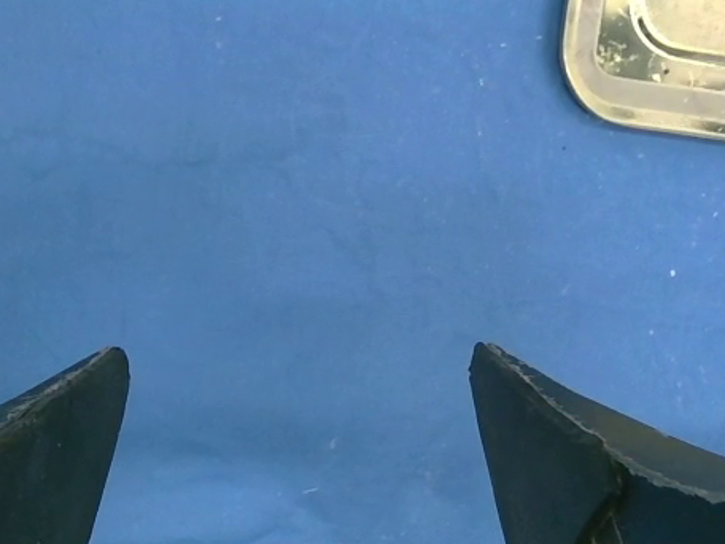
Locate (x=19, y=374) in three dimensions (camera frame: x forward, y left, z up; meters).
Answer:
(0.249, 0.141, -0.042)

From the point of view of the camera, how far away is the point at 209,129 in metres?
0.247

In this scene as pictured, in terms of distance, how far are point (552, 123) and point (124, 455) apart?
0.772ft

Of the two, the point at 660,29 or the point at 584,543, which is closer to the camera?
the point at 584,543

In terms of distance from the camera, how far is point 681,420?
1.004ft

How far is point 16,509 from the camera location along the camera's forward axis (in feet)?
0.305

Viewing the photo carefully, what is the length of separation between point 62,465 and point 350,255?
0.554 ft

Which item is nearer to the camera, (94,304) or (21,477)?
(21,477)

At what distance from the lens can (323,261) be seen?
264 mm

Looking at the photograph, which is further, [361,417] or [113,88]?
[361,417]

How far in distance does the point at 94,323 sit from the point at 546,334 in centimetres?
19.8

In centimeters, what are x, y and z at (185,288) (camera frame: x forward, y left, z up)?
(25.5, 7.4, -0.7)

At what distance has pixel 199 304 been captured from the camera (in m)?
0.257

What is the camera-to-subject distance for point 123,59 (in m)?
0.237

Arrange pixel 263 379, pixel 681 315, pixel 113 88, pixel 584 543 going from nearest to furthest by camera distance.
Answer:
pixel 584 543, pixel 113 88, pixel 263 379, pixel 681 315

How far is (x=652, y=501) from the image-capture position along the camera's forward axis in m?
0.070

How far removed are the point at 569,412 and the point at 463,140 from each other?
0.185m

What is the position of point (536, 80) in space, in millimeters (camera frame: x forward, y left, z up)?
(270, -76, 83)

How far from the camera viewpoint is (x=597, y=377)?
0.967 feet

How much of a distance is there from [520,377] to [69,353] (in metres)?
0.201

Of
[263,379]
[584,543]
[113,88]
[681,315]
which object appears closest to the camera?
[584,543]

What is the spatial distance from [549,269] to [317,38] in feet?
0.470

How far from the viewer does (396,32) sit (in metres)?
0.255
